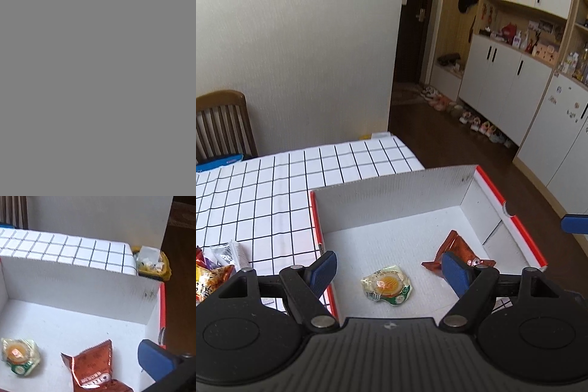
Find the distance between point (16, 318) and the camera. Give it in inches. Answer in a sentence. The camera sees point (16, 318) at a depth of 16.3 inches.
Tell me which of the white cardboard box located at (79, 275) and the brown-red Oreo packet located at (96, 374) sits nearer to the lens. Answer in a sentence. Comparing the white cardboard box located at (79, 275) with the brown-red Oreo packet located at (96, 374), the nearer to the camera is the brown-red Oreo packet.
Does point (20, 308) appear deeper in the image than point (109, 346)? (yes/no) yes
In the actual world, the brown-red Oreo packet located at (96, 374) is how far from the white cardboard box located at (79, 275) (inches)? Answer in a sentence. Taking depth into account, the brown-red Oreo packet located at (96, 374) and the white cardboard box located at (79, 275) are 6.3 inches apart.
Looking at this photo, what's the depth of point (142, 299) (inches)? Answer in a sentence. Point (142, 299) is at a depth of 15.3 inches.
Along the viewing direction, how far away is point (107, 253) (inches)? Answer in a sentence. The distance between the lens and point (107, 253) is 22.8 inches.
